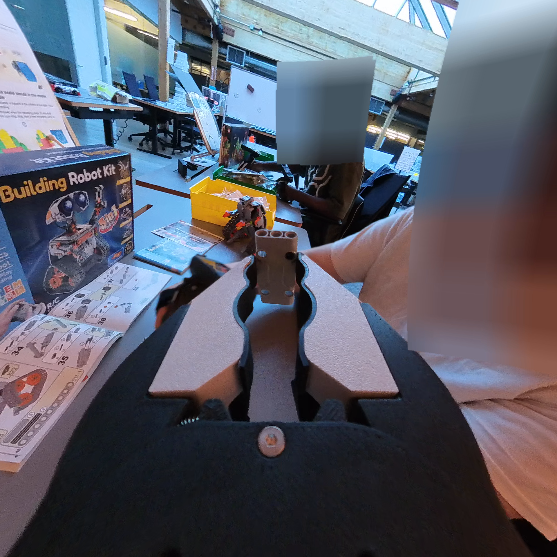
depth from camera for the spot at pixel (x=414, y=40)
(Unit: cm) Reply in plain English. The camera sees the spot at pixel (x=414, y=40) at a depth of 481.1 cm.
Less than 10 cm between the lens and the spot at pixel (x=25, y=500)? no
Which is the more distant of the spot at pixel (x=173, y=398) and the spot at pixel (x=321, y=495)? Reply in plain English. Of the spot at pixel (x=173, y=398) and the spot at pixel (x=321, y=495), the one with the larger depth is the spot at pixel (x=173, y=398).
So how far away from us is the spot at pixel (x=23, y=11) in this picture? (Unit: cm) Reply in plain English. From the lens, the spot at pixel (x=23, y=11) is about 357.9 cm away.
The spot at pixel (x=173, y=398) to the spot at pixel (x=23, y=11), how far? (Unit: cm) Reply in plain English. The 3D distance between the spot at pixel (x=173, y=398) and the spot at pixel (x=23, y=11) comes to 666.6 cm.
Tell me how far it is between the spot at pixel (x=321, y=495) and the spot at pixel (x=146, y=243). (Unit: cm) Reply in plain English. Measured point to point, the spot at pixel (x=321, y=495) and the spot at pixel (x=146, y=243) are 69.4 cm apart.
